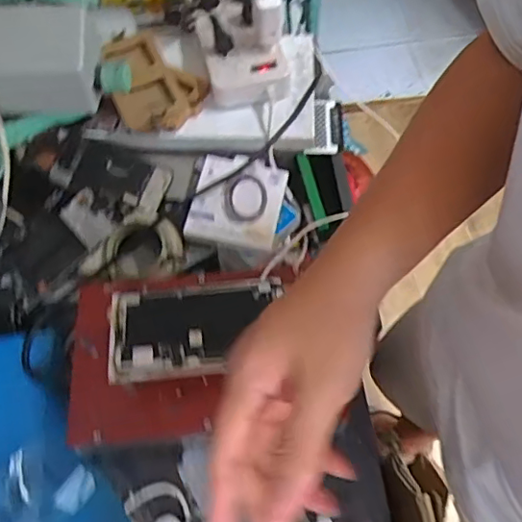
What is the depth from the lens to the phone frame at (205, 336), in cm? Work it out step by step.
Opposite edges: (110, 310), (282, 292)
Real span across the line of sight ≈ 15.6 cm
Span in pixels = √((282 − 110)² + (310 − 292)²) = 173 px
Focal length ≈ 550 px
Depth = focal length × real span / span in pixels = 550 × 15.6 / 173 = 49.6 cm
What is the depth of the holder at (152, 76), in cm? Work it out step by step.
Opposite edges: (112, 94), (208, 93)
Real span across the line of sight ≈ 12.7 cm
Span in pixels = √((208 − 112)² + (94 − 93)²) = 96 px
Depth = focal length × real span / span in pixels = 550 × 12.7 / 96 = 72.8 cm
